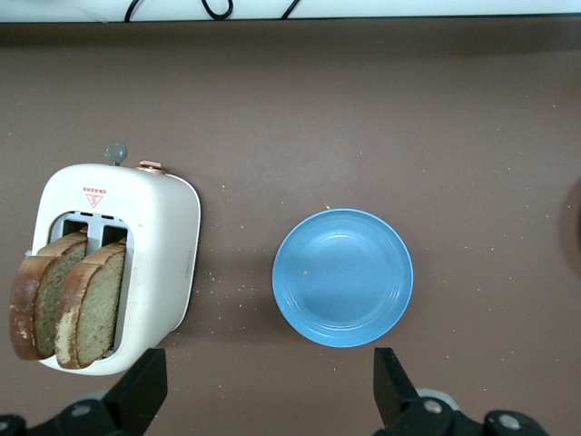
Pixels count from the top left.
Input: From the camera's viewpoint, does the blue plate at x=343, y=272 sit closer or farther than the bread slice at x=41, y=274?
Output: farther
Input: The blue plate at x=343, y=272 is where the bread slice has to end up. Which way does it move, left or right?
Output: right
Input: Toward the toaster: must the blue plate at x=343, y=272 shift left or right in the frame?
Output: left
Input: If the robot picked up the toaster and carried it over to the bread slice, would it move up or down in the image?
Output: down
